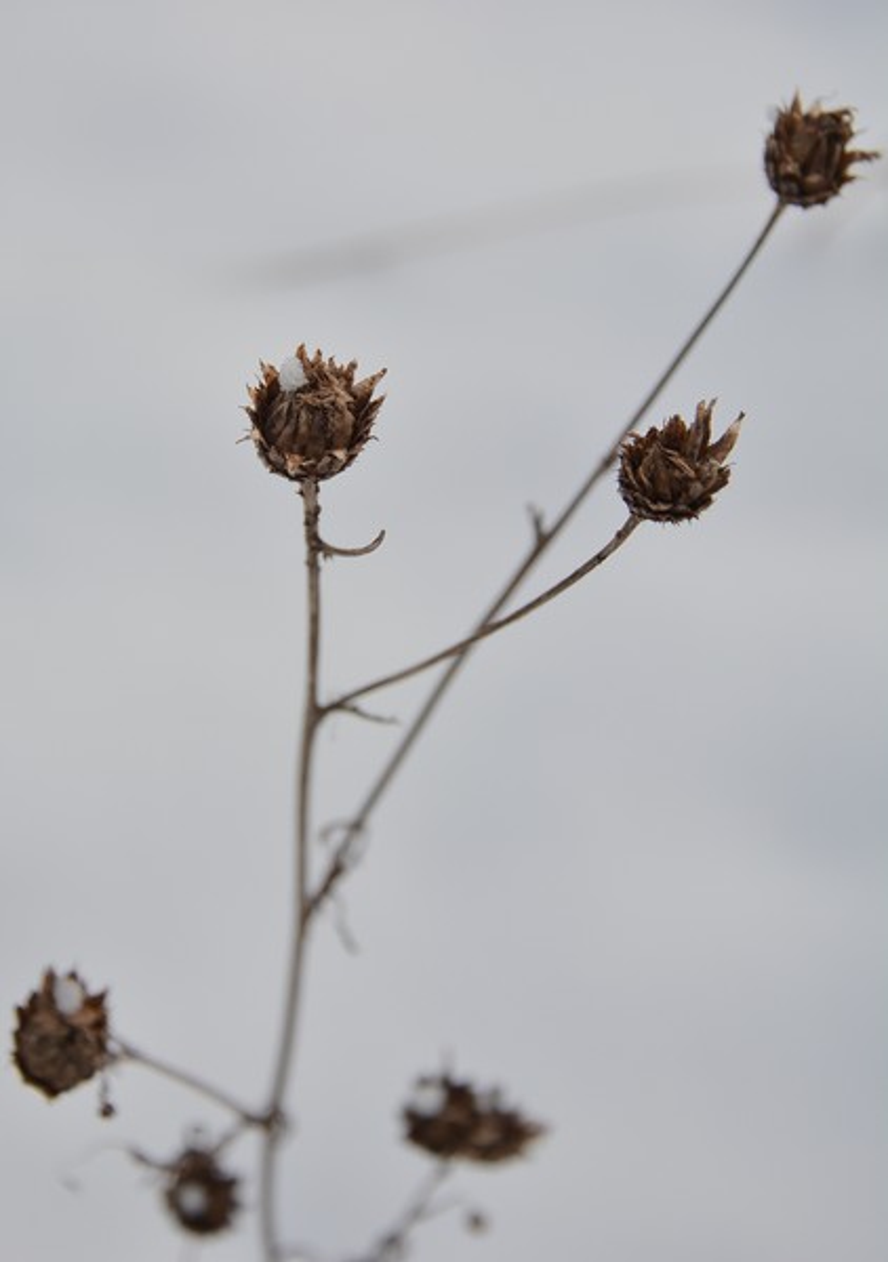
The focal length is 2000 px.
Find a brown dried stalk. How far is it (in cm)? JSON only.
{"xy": [529, 562], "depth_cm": 22.9}
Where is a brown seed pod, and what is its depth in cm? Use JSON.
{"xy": [312, 415], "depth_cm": 20.9}
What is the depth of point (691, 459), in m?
0.218
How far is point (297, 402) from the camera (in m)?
0.210
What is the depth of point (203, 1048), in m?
0.328
